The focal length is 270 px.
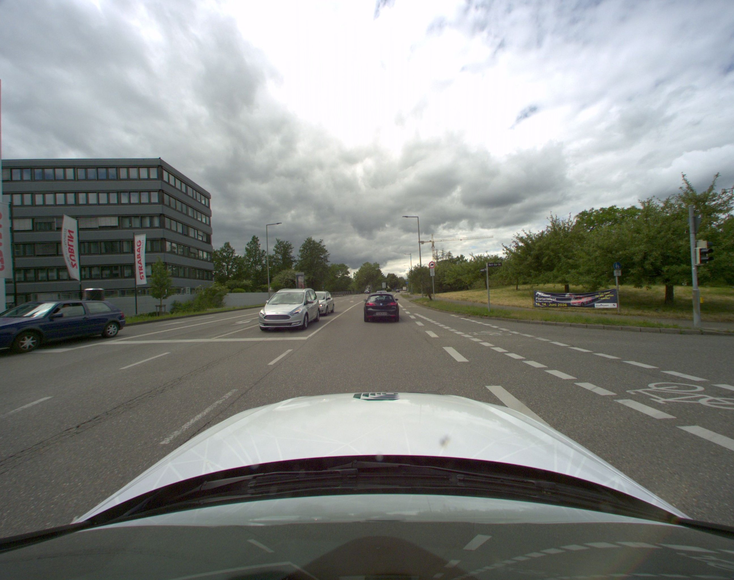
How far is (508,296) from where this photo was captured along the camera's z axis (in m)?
25.2

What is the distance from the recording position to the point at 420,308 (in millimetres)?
22006

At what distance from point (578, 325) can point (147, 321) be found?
20711mm

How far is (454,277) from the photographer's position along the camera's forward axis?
150 ft

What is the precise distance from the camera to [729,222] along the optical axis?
39.5 ft

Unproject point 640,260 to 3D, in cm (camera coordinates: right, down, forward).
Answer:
(1325, -135, 1354)

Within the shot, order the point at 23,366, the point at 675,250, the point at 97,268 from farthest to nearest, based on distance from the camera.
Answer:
1. the point at 97,268
2. the point at 675,250
3. the point at 23,366

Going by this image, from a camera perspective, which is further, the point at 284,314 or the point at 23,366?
the point at 284,314

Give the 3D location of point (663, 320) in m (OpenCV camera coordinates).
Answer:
(12.73, 1.38, 12.02)

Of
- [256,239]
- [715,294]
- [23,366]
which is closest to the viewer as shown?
[23,366]

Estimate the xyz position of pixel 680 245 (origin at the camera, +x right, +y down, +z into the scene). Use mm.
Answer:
(14286, -1984, 12737)

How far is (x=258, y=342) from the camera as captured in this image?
841 cm

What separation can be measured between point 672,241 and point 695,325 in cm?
504

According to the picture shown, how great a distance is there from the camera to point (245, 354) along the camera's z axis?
690 centimetres

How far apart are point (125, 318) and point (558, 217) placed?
1140 inches

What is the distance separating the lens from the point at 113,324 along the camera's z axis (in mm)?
10148

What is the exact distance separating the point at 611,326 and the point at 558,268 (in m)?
11.7

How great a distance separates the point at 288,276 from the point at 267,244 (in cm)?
1724

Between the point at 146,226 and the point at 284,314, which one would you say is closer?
the point at 284,314

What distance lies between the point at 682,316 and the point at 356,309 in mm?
18317

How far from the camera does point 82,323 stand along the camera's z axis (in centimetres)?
907

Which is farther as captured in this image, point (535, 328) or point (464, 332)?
point (535, 328)

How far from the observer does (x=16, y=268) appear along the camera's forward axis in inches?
602
